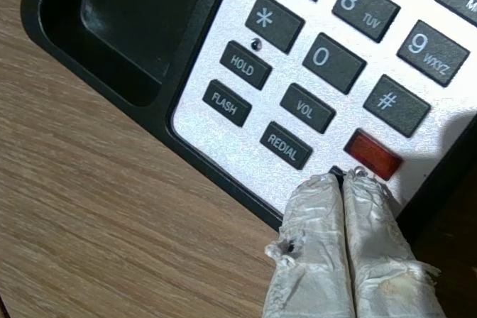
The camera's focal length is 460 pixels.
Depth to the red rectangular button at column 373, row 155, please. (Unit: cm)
Maybe 11.9 centimetres.
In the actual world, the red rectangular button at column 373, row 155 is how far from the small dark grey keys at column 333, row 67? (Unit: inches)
The distance is about 1.0 inches.
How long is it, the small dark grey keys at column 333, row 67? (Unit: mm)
Approximately 15 millimetres.
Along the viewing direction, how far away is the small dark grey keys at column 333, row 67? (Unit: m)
About 0.117 metres from the camera.
